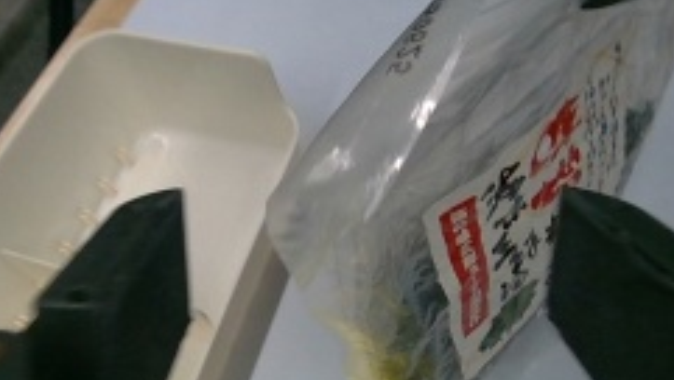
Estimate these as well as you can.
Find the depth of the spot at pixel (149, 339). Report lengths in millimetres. 80 millimeters
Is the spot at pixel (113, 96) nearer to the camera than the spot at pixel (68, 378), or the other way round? The spot at pixel (68, 378)
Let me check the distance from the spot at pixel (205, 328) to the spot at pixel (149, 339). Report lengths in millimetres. 276 millimeters
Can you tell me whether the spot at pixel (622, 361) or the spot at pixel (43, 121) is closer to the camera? The spot at pixel (622, 361)
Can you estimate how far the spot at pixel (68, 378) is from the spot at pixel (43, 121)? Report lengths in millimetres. 313 millimeters
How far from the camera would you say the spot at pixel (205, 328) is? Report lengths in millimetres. 344 millimeters
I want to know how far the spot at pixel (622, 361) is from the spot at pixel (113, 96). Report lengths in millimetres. 366 millimeters
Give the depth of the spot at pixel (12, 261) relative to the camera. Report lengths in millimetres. 323 millimeters
